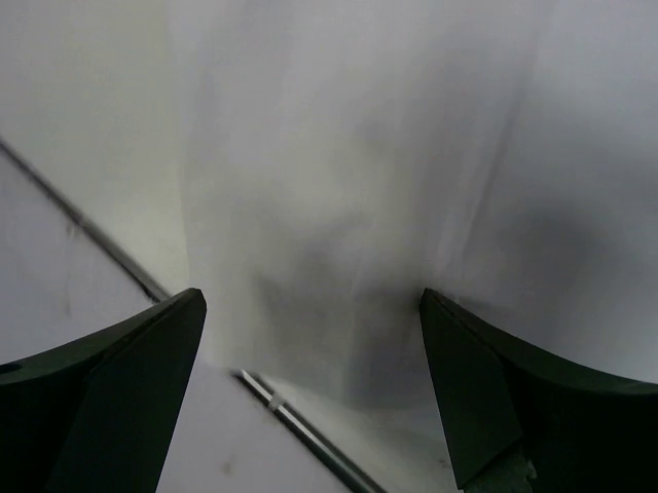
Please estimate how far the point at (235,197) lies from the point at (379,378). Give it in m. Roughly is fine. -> about 0.10 m
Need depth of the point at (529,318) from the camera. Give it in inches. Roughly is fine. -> about 5 in
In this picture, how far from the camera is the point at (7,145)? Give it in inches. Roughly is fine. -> about 10 in
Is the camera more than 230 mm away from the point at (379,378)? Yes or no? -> no
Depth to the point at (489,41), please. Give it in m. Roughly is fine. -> about 0.11 m
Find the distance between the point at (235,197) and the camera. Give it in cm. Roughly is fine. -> about 18 cm
